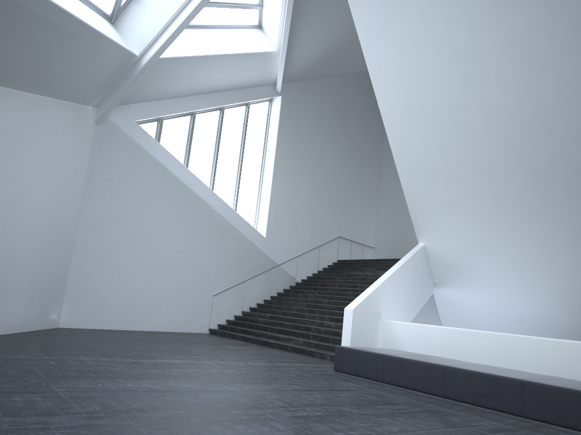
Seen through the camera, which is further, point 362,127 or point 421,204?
point 362,127

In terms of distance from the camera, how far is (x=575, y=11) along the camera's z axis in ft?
27.4

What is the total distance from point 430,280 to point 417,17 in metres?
9.73

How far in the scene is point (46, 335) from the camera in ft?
35.7

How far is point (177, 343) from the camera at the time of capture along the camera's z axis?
39.9 feet

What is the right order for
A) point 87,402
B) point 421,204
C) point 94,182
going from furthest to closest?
point 421,204, point 94,182, point 87,402

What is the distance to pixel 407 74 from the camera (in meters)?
12.2

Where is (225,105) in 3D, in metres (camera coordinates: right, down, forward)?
(-2.34, -4.04, 18.13)

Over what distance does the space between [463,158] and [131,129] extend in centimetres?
940

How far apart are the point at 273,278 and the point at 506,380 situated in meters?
13.9

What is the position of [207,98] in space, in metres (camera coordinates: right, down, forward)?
(-2.85, -4.08, 17.28)

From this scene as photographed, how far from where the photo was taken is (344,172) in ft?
79.0

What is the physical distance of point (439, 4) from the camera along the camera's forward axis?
1018 cm

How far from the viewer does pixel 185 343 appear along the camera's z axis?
12.4 m

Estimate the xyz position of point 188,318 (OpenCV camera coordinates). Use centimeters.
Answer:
(-331, 330, 1638)

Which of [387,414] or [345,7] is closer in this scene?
[387,414]

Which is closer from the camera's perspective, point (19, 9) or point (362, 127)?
point (19, 9)

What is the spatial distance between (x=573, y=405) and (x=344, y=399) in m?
2.72

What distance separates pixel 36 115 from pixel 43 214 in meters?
2.25

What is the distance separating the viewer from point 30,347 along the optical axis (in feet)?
28.2

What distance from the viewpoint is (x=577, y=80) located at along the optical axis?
9117mm

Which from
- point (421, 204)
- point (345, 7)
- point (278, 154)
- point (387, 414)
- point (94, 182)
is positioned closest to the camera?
point (387, 414)

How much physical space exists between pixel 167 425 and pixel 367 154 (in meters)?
22.7
